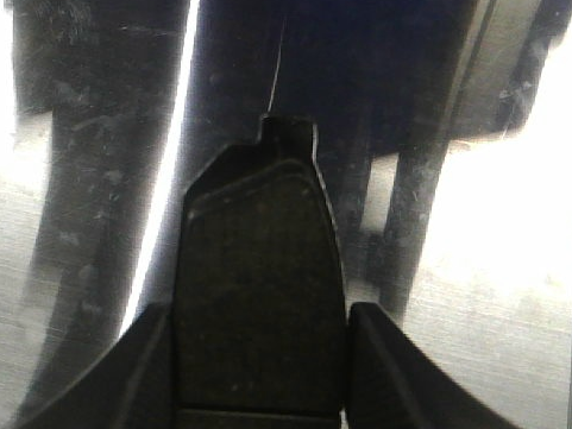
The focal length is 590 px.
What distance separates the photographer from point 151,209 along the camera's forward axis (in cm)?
28.7

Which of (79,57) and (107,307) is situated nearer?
(107,307)

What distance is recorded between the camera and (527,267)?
28.6cm

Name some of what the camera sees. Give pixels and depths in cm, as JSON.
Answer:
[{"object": "shiny steel table", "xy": [25, 233], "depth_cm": 28.7}]

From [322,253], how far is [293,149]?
0.068 feet

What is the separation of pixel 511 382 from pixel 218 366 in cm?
20.1

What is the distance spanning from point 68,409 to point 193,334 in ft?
0.120

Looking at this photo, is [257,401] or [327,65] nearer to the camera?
[257,401]

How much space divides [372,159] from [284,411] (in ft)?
0.649

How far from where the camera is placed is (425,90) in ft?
1.023

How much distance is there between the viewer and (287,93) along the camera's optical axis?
12.29 inches

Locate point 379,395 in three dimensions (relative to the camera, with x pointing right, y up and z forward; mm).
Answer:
(15, -29, 97)

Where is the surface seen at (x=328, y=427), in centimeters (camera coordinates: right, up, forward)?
(0.8, -4.2, 11.7)

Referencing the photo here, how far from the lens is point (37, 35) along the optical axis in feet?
1.031

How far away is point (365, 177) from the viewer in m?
0.295

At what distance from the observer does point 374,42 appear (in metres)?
0.322

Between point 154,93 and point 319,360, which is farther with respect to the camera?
point 154,93

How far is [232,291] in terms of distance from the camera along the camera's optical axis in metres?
0.113
